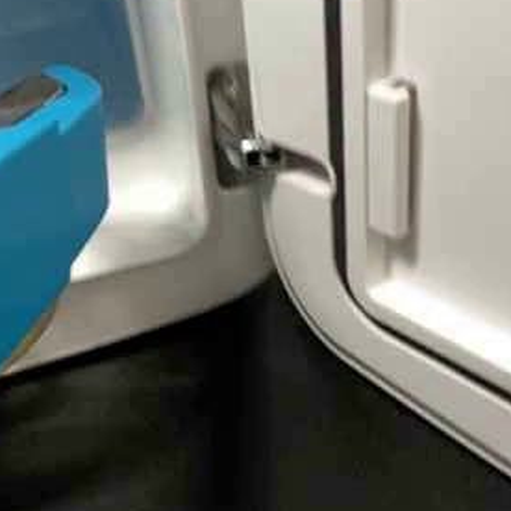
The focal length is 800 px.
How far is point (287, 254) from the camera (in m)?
0.208
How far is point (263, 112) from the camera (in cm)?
19.2
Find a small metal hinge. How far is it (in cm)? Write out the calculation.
Location: (245, 156)
Edges: (237, 63), (253, 180)
Apparent size = sqrt((253 - 237)^2 + (180 - 63)^2) = 118 px
Physical size ≈ 3.0 cm
Distance = focal length * physical size / apparent size = 800 * 3.0 / 118 = 20.3 cm
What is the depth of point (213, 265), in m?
0.221
